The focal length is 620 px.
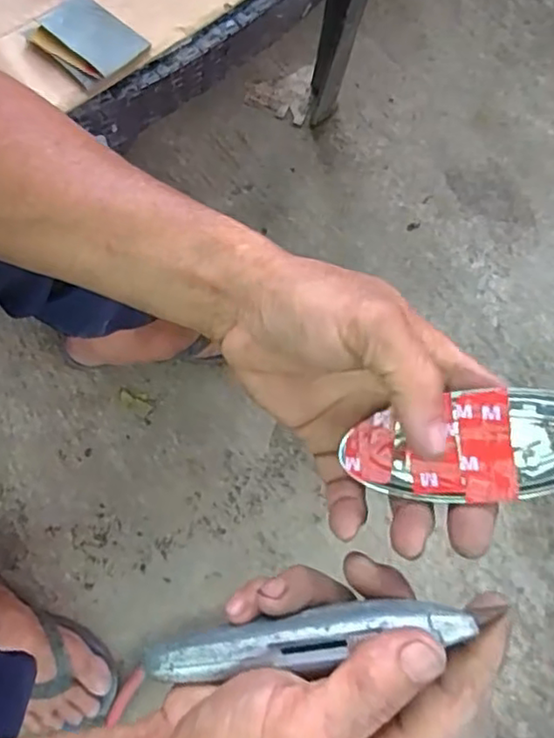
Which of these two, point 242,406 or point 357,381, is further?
point 242,406

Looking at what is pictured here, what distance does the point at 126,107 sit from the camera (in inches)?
16.40

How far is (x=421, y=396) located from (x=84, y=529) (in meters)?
0.652

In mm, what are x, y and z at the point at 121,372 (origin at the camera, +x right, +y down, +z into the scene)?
(-209, 1, 829)

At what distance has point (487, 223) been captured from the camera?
92.6cm

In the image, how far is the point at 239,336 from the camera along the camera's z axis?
0.295 m

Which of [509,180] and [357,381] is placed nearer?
[357,381]

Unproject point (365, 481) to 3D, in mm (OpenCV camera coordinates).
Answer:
(36, 46, 305)

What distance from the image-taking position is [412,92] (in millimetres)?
932

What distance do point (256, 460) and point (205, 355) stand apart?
145mm

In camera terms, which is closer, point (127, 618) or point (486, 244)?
point (127, 618)

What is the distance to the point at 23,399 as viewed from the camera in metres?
0.804

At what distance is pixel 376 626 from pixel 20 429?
2.102 feet

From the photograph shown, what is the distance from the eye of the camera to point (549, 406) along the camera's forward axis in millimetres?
284

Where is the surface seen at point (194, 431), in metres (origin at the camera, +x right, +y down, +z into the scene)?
(-0.111, 0.073, 0.834)

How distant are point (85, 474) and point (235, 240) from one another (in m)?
0.598

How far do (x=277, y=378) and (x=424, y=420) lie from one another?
7.2 centimetres

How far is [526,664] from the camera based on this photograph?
2.875 ft

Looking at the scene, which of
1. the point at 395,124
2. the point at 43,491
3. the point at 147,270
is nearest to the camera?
the point at 147,270

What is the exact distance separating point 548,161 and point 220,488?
669 millimetres

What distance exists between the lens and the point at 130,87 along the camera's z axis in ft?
1.340

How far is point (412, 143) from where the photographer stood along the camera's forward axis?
36.30 inches

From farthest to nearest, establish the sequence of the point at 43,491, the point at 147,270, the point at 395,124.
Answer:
the point at 395,124, the point at 43,491, the point at 147,270
